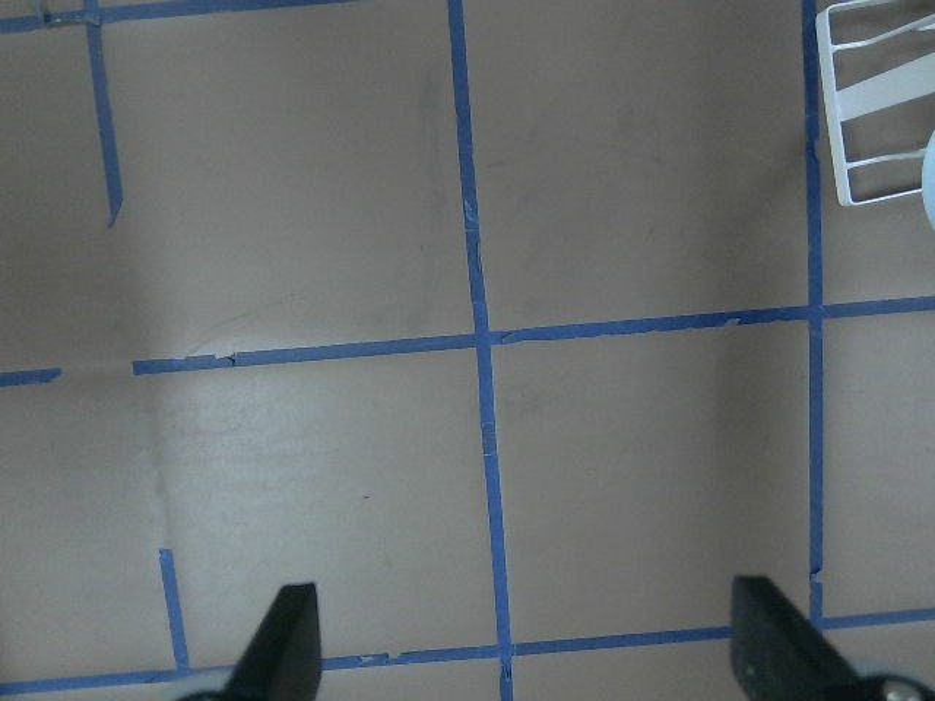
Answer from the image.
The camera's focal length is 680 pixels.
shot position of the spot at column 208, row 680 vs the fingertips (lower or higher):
Lower
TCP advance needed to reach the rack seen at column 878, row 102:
0.264 meters
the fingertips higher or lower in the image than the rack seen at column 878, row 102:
Lower
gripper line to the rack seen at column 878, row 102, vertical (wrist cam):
0.185 meters up
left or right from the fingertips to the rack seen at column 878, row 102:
Right
